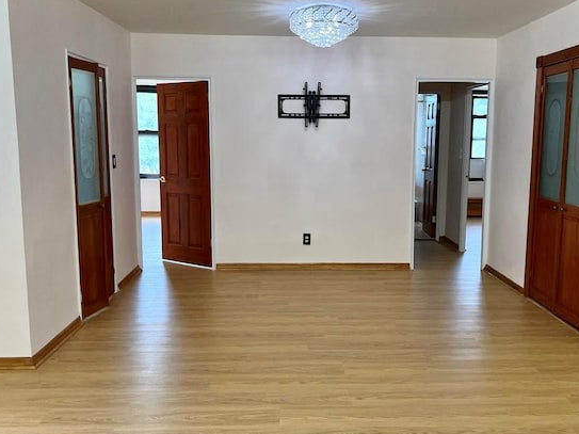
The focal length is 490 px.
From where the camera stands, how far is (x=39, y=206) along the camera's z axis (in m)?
3.18

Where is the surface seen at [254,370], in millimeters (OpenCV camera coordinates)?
(-213, 937, 3047)

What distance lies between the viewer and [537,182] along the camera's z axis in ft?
13.6

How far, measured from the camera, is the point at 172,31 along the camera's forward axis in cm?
478

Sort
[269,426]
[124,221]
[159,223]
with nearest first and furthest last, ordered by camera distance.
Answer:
[269,426] → [124,221] → [159,223]

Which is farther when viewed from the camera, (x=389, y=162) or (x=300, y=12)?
(x=389, y=162)

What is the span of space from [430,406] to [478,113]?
293 inches

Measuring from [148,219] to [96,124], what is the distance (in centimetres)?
485

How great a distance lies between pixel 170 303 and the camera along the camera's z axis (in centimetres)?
429

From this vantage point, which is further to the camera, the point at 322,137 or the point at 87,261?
the point at 322,137

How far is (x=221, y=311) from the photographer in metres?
4.08

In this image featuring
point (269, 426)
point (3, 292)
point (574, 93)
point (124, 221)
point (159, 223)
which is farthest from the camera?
point (159, 223)

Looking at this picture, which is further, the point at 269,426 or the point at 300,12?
the point at 300,12

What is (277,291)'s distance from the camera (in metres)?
4.59

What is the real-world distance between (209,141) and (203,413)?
3145 mm

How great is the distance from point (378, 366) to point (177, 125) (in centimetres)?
351

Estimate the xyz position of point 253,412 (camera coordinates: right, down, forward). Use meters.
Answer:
(-0.19, 1.01, 2.59)

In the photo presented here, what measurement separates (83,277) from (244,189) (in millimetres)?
1889

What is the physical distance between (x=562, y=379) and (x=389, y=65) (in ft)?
11.0

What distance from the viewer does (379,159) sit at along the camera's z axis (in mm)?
5140

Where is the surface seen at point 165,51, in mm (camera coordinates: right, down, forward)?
(-1243, -1665, 4964)

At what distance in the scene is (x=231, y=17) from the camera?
415 centimetres

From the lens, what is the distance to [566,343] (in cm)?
335
